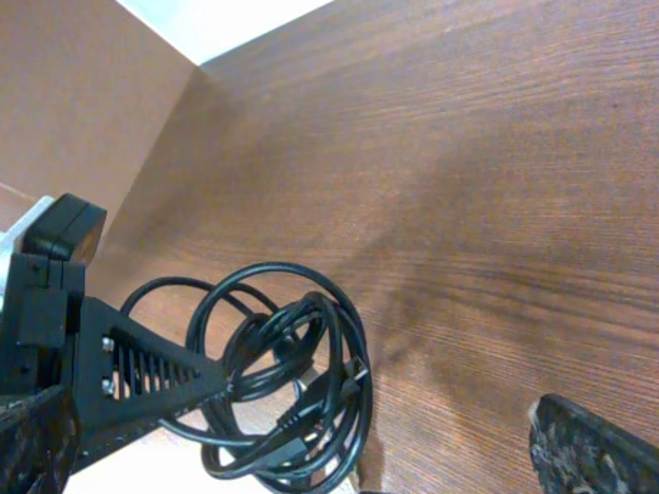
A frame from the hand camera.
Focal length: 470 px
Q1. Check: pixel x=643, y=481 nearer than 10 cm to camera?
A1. Yes.

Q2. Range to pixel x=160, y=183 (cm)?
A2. 81.0 cm.

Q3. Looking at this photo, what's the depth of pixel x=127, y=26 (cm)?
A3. 88.2 cm.

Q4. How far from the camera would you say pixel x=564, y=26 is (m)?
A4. 0.365 m.

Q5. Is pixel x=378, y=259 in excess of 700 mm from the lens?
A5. No.

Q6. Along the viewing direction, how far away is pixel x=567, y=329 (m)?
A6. 0.263 m.

